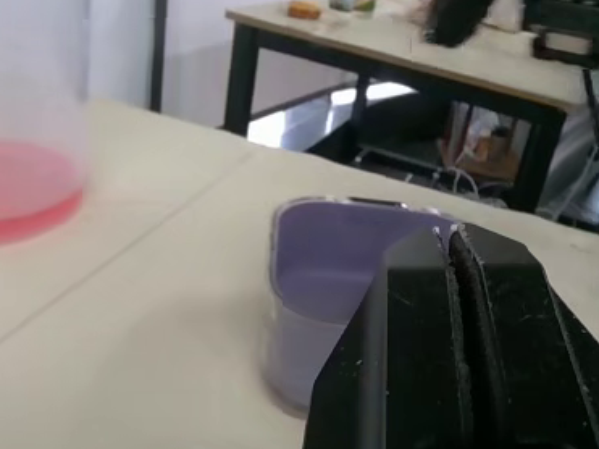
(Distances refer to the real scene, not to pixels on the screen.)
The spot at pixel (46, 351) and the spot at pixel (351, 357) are 359 mm apart.
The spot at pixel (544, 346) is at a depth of 63 mm.
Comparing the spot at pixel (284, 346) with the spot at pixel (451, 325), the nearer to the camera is the spot at pixel (451, 325).
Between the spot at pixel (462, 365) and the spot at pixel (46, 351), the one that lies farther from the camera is the spot at pixel (46, 351).
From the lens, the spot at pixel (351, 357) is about 68 mm away.
